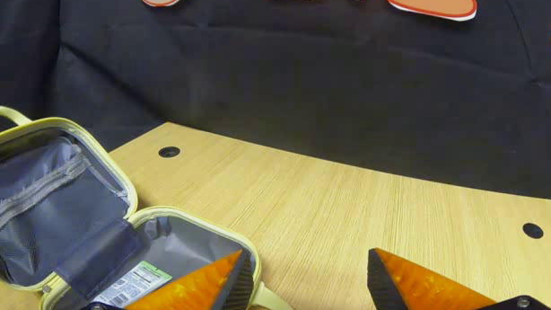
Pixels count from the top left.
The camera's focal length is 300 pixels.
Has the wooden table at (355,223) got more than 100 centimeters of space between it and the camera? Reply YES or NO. NO.
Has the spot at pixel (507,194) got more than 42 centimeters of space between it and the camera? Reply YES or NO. YES.
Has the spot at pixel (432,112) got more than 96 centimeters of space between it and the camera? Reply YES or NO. NO.
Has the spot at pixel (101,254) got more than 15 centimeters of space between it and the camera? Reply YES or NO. YES.
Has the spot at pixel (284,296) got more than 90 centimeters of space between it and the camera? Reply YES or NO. NO.
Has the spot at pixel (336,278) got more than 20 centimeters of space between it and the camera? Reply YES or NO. YES.
